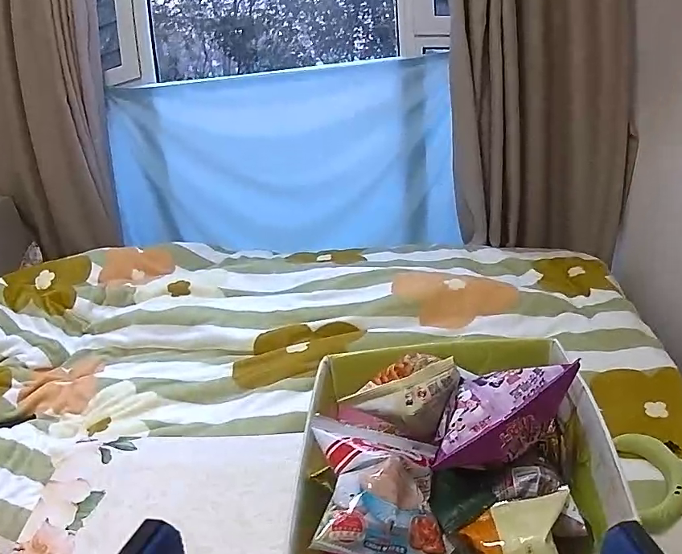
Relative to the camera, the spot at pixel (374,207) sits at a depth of 177 cm.
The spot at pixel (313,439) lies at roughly 41 cm from the camera.
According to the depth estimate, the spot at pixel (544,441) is 43 cm from the camera.
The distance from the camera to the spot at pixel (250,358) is 107 cm.
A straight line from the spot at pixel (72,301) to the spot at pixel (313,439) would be 121 cm long.
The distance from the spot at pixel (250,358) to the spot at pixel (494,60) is 107 cm.
